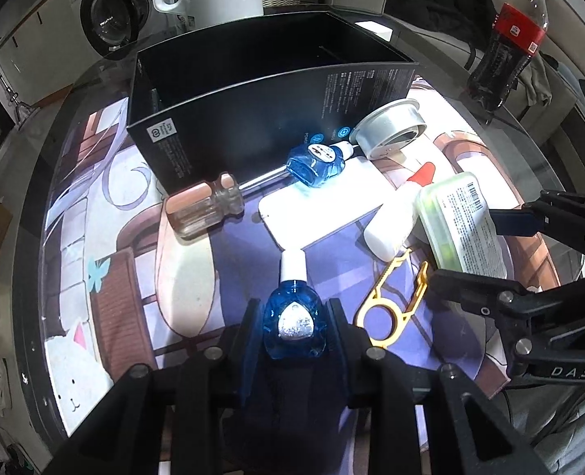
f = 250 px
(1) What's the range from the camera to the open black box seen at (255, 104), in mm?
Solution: That's 111 mm.
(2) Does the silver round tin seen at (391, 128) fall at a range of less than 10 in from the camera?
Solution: Yes
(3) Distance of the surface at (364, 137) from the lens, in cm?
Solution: About 14.7 cm from the camera.
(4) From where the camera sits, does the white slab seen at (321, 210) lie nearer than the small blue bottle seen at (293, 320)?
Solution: No
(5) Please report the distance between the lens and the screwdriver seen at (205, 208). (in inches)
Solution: Estimated at 5.2 in.
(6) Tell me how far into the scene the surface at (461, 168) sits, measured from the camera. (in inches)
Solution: Looks like 7.0 in.
